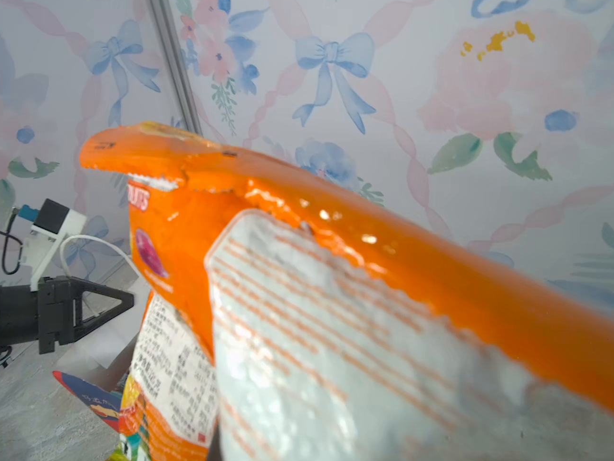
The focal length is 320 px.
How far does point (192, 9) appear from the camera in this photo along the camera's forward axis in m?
0.637

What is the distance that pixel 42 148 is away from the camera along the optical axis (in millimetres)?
542

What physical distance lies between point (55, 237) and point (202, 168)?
33.6 cm

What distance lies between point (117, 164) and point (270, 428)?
0.247 feet

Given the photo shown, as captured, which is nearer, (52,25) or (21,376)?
(52,25)

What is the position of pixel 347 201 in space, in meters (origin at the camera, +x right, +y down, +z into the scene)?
(0.008, -0.006, 0.072)

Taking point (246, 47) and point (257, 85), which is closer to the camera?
point (246, 47)

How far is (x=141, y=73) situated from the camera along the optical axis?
2.234ft

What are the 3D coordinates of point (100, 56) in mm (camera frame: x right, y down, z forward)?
(-419, -332, 590)

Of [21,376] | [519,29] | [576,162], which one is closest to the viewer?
[519,29]

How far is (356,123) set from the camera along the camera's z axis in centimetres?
60.8

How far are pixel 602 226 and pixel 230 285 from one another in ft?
1.983

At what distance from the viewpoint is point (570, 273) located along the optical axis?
0.572m

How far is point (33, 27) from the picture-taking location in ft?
1.560

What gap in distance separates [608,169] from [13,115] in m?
0.891

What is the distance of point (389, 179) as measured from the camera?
64.1 centimetres

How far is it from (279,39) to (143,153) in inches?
23.13

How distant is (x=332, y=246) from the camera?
6.8 cm

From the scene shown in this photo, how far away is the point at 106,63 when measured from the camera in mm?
604

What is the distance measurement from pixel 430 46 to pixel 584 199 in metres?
0.283

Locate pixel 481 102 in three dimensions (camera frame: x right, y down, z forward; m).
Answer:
(0.235, -0.166, 0.494)

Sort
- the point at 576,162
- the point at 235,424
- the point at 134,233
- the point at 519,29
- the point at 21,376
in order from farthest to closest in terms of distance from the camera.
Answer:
the point at 21,376, the point at 576,162, the point at 519,29, the point at 134,233, the point at 235,424
